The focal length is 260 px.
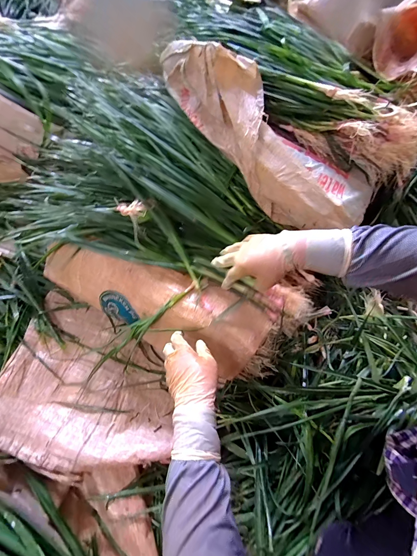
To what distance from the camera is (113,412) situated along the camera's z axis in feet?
1.837

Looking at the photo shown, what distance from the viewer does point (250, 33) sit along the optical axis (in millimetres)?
594

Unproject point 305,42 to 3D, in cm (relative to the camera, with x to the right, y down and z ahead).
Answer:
(20.6, -49.9, 58.9)

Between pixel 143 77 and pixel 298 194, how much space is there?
471 millimetres

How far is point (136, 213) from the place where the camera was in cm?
47.3

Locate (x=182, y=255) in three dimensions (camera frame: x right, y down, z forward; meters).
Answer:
(-0.049, -0.040, 0.491)

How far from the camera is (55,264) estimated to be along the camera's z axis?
601 millimetres

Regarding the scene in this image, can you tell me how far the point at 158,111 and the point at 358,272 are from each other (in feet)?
1.561

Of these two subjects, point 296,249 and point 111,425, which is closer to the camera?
point 296,249

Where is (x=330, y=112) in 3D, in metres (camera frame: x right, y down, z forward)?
(0.233, -0.316, 0.528)

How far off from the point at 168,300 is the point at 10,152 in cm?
63.5

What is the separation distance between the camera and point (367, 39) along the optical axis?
582mm

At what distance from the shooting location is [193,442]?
29.9cm

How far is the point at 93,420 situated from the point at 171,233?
0.436 meters

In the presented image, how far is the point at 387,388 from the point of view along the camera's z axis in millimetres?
456

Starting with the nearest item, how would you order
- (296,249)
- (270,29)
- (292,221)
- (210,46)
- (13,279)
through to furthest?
(296,249), (210,46), (292,221), (270,29), (13,279)

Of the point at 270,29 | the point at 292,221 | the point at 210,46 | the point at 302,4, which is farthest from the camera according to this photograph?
the point at 302,4

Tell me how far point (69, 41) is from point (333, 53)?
0.745m

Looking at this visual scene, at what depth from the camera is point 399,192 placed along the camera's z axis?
2.109 feet

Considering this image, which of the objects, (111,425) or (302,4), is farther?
(302,4)

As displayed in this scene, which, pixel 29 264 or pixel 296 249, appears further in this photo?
pixel 29 264

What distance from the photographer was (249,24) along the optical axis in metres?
0.614

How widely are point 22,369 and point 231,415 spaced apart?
491 mm
